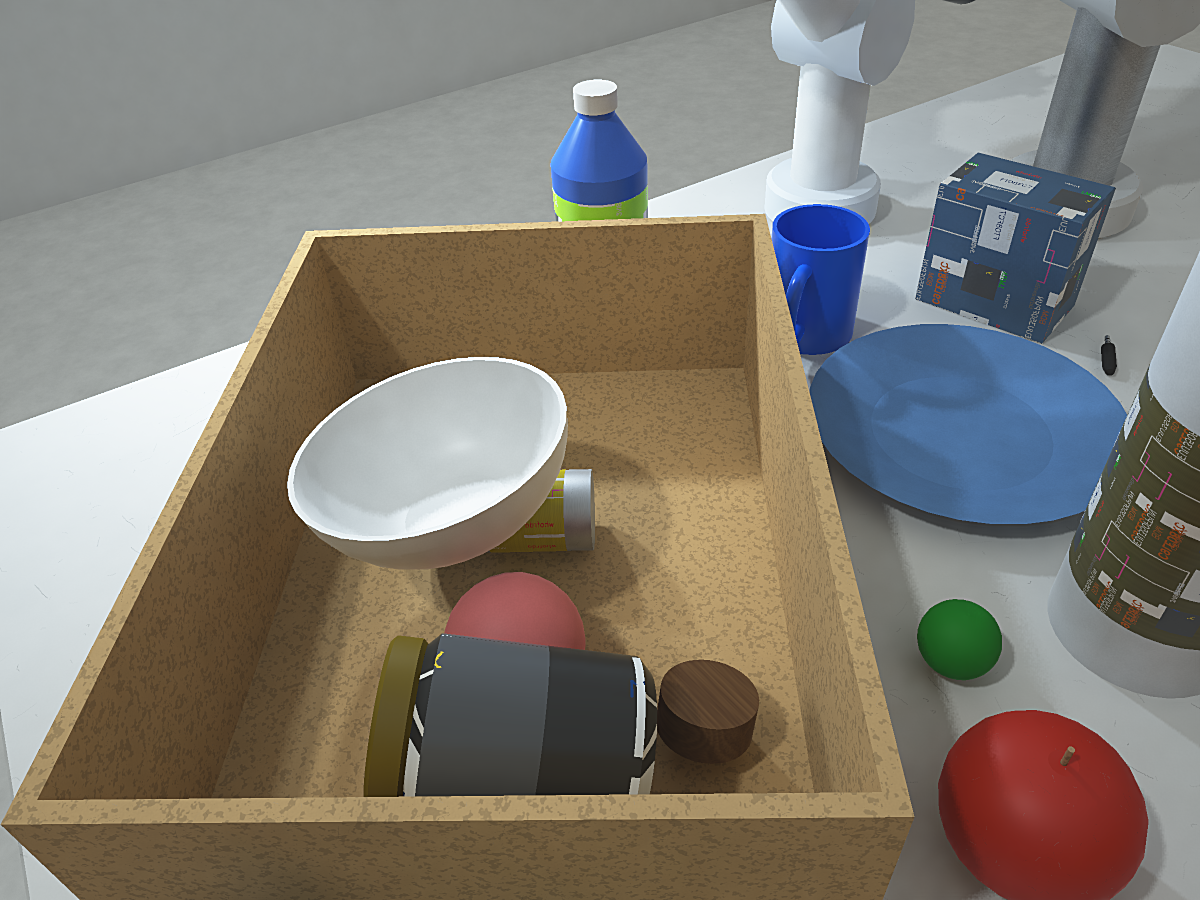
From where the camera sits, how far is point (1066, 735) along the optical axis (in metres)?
0.363

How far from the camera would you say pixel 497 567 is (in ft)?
1.740

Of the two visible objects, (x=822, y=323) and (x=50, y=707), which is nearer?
(x=50, y=707)

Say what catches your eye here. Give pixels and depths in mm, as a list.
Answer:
- ball (959, 639): 440 mm
- cylinder (707, 711): 411 mm

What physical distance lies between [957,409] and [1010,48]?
3.049 meters

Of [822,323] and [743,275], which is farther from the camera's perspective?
[822,323]

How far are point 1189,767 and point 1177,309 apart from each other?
8.45 inches

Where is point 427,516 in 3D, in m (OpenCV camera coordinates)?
(-0.093, 0.036, 0.494)

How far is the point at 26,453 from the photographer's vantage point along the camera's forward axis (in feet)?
2.076

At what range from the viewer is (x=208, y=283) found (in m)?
2.213

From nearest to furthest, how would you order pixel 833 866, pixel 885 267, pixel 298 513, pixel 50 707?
pixel 833 866, pixel 298 513, pixel 50 707, pixel 885 267

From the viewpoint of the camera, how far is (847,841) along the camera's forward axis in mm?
303

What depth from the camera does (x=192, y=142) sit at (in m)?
2.685

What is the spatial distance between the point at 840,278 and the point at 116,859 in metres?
0.526

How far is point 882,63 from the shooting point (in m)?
0.712

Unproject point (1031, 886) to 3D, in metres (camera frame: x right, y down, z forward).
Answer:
(0.164, 0.166, 0.347)

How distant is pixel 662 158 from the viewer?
2.601 meters

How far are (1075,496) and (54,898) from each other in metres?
0.561
